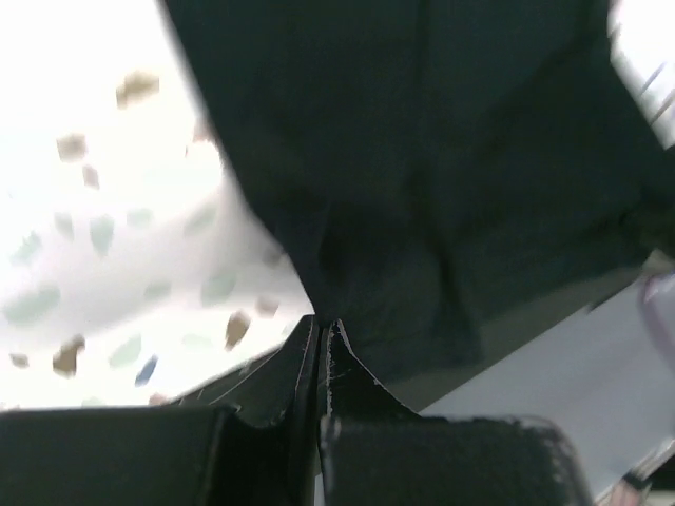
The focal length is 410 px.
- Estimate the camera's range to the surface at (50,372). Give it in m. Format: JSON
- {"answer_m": 0.176}
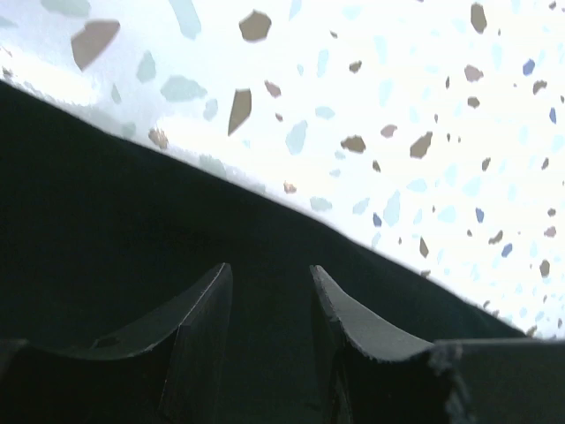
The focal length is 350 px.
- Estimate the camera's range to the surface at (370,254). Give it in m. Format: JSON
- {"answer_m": 0.244}
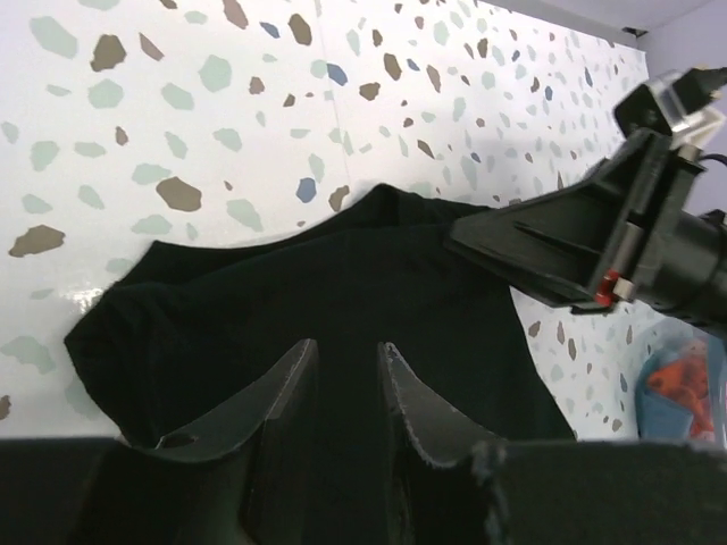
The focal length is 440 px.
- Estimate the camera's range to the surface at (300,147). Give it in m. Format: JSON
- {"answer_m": 0.258}
